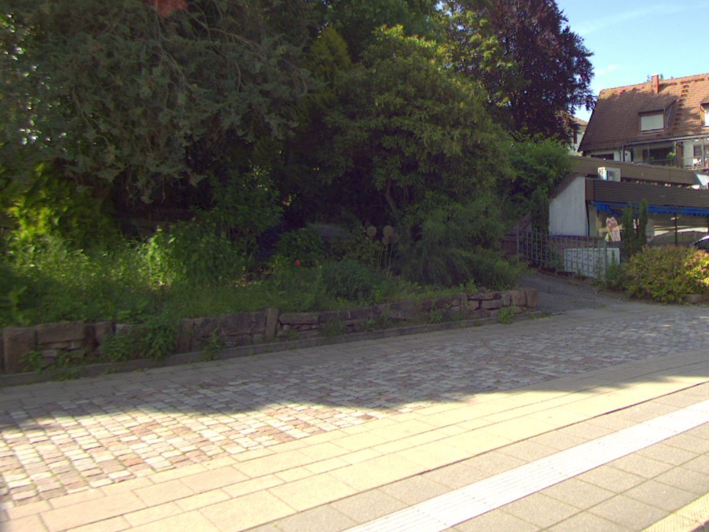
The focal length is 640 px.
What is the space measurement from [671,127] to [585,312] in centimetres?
4774

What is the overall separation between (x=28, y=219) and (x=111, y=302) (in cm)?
229

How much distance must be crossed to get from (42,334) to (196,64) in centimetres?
364

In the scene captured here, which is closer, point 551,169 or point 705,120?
point 551,169

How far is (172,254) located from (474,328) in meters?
4.23

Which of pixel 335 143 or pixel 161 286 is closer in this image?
pixel 161 286

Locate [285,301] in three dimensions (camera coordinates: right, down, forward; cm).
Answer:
(-84, 42, 829)

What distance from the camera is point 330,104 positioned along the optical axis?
11087 mm

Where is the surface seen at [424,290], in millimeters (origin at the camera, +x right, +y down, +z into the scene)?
(1083, 369, 9823)

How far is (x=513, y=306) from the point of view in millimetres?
10116

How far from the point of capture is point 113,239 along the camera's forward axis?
9869mm

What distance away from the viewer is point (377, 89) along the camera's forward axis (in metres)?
10.2

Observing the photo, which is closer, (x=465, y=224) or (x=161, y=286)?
(x=161, y=286)

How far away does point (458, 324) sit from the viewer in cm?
942

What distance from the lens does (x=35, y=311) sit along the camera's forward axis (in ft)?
24.0

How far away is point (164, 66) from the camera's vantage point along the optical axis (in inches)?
294

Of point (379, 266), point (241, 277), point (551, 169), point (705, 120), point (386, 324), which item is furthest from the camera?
point (705, 120)

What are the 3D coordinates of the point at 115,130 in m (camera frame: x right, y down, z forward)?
(-3.04, -1.70, 8.65)

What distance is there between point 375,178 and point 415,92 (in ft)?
5.41

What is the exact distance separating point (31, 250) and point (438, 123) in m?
6.11

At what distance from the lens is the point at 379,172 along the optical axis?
34.3 ft

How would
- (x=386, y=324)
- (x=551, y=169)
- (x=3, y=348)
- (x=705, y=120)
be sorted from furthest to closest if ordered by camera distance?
(x=705, y=120)
(x=551, y=169)
(x=386, y=324)
(x=3, y=348)

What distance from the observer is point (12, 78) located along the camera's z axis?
7243 millimetres
